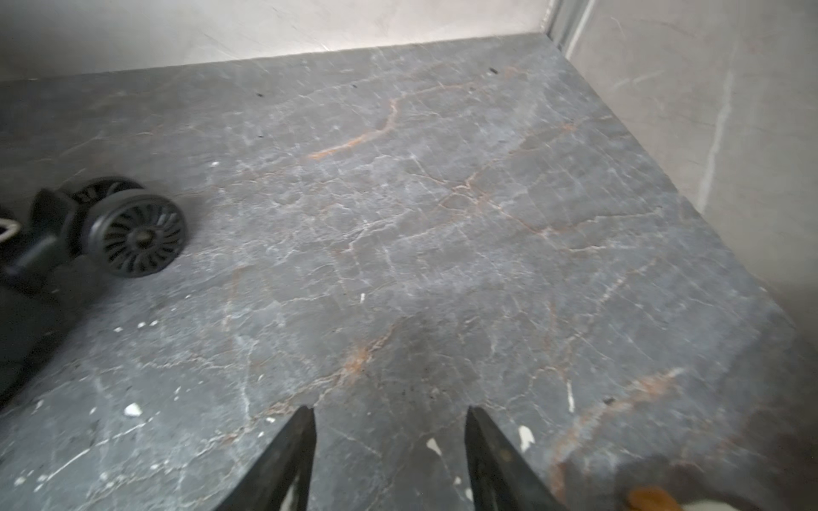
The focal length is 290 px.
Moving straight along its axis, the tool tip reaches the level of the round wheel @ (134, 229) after 0.098m.
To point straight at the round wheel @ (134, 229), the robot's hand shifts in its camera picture up.
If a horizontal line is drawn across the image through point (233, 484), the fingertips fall above it.
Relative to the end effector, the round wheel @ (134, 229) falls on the left.
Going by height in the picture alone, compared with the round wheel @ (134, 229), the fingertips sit lower.
